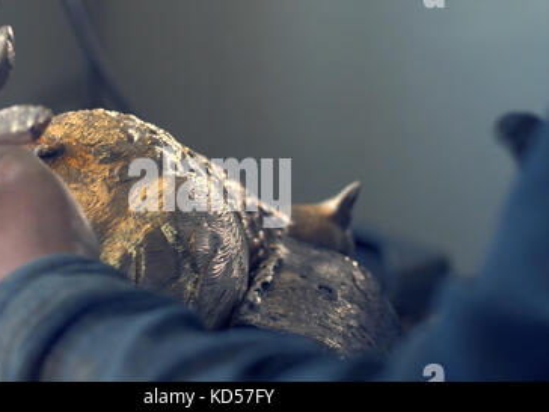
Question: What's the camera depth reading for the bronze bird statue at x=219, y=242?
Answer: approximately 0.744 m

